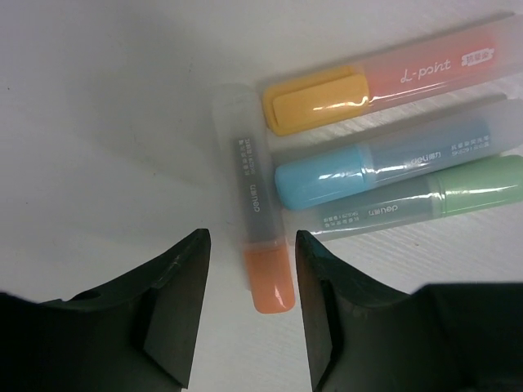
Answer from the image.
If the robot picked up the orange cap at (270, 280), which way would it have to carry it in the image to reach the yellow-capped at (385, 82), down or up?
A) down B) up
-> B
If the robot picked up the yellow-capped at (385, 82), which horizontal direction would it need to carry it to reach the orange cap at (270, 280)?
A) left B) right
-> A
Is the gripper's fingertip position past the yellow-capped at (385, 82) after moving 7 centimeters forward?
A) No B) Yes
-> B
